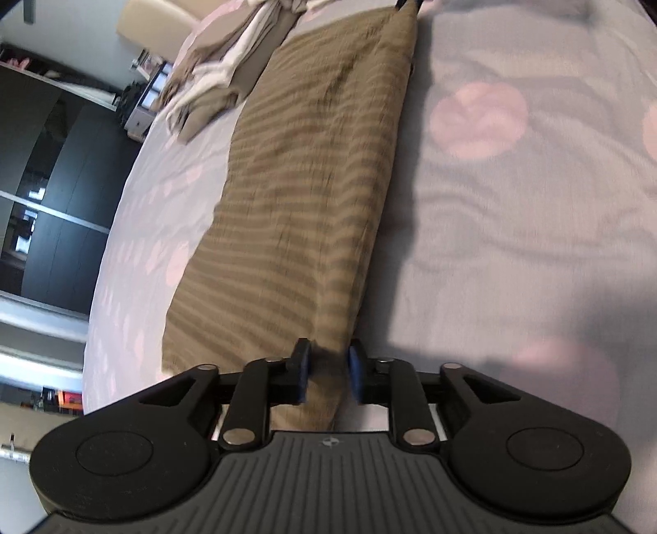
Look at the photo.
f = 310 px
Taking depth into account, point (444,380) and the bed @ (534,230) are 10 centimeters apart.
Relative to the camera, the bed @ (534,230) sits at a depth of 13 centimeters.
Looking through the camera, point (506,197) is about 14 centimeters away.
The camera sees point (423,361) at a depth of 15 centimeters.
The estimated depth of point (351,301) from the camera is 15 centimeters.
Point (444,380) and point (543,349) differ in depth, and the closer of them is point (444,380).
